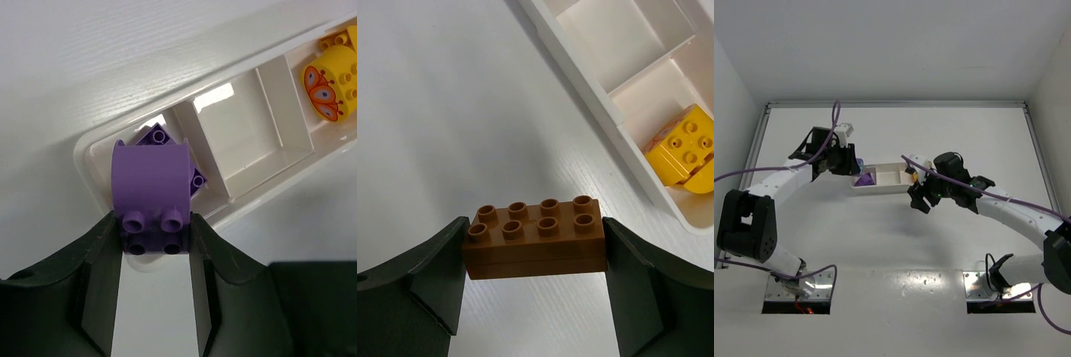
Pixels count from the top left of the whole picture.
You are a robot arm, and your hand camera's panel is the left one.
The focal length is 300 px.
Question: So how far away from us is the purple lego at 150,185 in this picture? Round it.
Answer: ~0.13m

